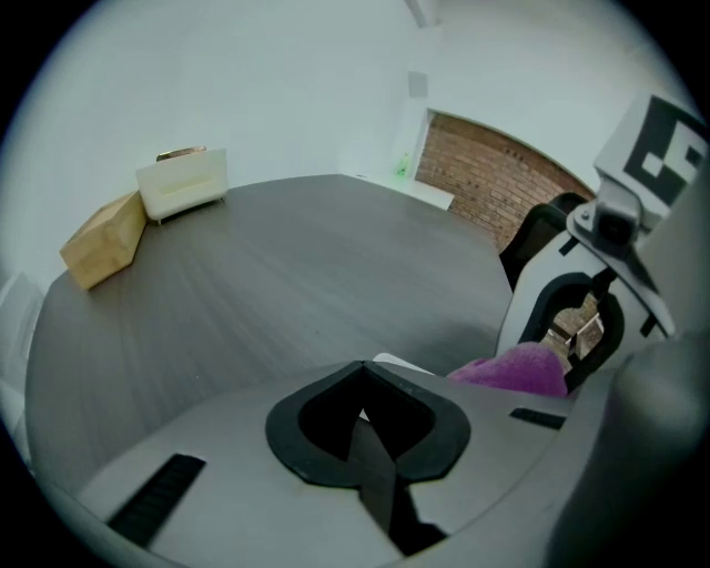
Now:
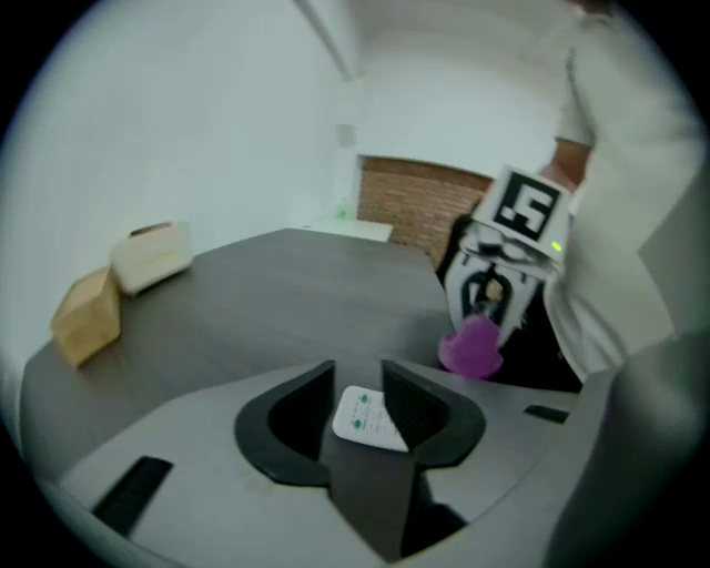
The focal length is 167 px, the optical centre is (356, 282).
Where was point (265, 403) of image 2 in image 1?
on the gripper
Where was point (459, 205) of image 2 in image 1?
[532, 194]
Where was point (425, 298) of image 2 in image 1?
[485, 287]
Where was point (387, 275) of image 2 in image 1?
[447, 248]
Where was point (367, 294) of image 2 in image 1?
[421, 265]
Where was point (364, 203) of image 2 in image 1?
[427, 164]
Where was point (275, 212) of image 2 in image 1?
[327, 155]
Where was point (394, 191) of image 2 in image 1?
[463, 158]
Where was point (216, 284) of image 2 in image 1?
[244, 220]
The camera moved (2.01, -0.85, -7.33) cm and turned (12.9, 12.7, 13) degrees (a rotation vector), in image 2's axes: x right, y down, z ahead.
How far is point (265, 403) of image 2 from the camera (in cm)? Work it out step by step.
Same point in image 1: it moves with the camera, so can't triangulate
Depth ≈ 4.8 cm
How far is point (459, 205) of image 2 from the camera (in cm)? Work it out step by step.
Same point in image 1: (532, 194)
Lens distortion: too large to triangulate
Depth ≈ 150.4 cm
